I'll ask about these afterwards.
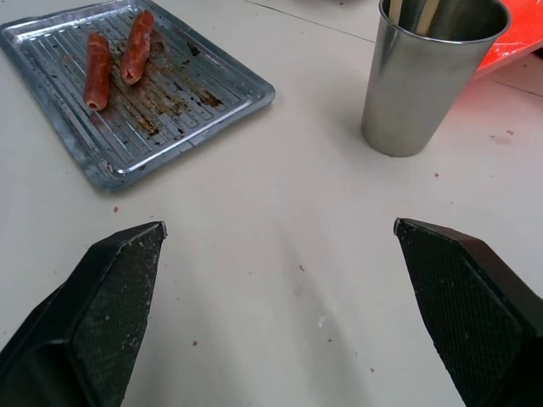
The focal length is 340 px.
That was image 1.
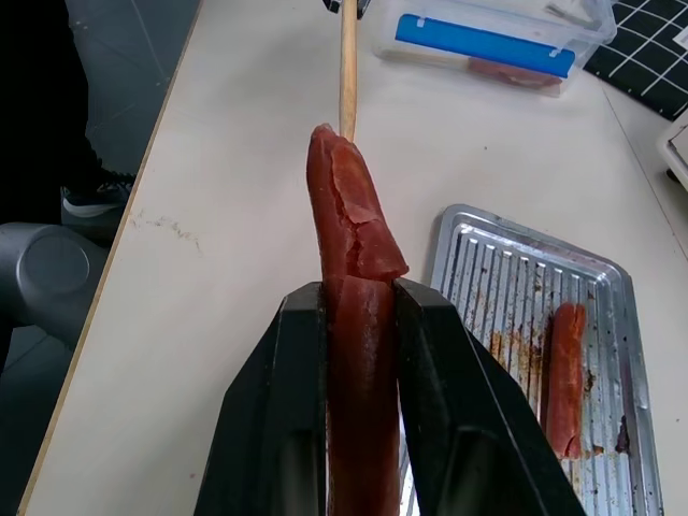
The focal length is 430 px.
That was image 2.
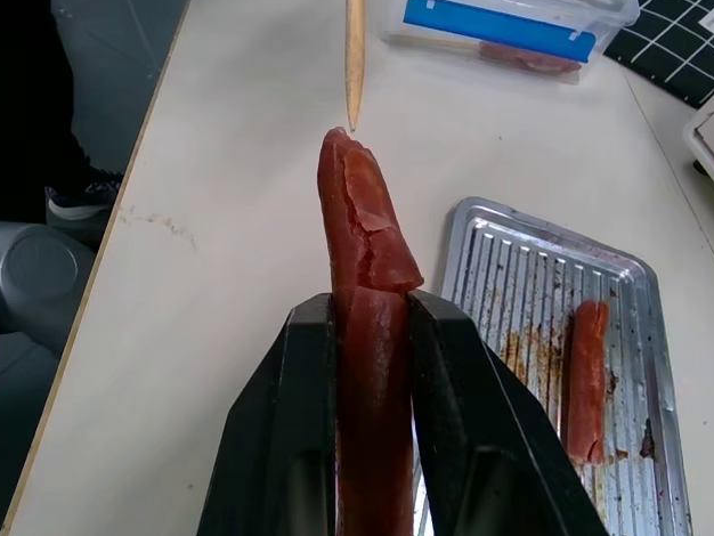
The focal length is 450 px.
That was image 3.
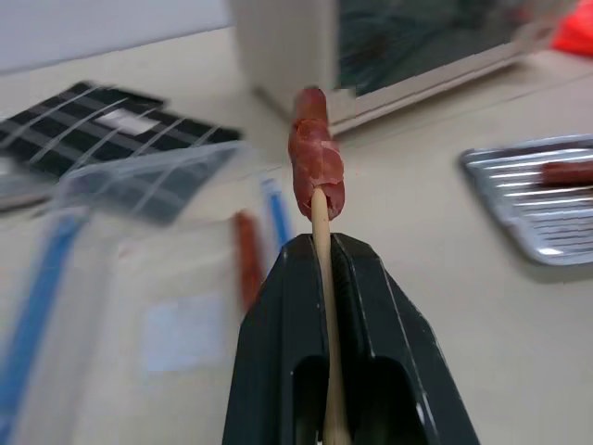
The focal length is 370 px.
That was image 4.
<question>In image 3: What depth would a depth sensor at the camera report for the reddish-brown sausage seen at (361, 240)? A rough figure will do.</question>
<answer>~0.10 metres</answer>
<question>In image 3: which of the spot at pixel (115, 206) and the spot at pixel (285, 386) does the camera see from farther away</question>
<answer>The spot at pixel (115, 206)</answer>
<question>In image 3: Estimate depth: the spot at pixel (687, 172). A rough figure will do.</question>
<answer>~0.37 metres</answer>
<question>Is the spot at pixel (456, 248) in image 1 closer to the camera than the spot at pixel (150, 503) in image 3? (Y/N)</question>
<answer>Y</answer>
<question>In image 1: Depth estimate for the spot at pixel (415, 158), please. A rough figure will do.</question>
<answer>~0.24 metres</answer>
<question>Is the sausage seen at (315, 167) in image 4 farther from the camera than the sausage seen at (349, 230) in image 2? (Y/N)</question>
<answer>Y</answer>
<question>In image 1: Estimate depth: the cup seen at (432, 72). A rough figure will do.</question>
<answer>~0.19 metres</answer>
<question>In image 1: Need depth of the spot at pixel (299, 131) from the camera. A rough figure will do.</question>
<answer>~0.25 metres</answer>
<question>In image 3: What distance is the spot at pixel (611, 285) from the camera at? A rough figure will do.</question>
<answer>~0.29 metres</answer>
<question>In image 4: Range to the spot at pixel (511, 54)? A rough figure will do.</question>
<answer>~0.39 metres</answer>
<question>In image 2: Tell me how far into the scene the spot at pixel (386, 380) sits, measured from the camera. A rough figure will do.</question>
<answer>~0.08 metres</answer>
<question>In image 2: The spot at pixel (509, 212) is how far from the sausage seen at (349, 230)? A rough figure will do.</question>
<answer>~0.26 metres</answer>
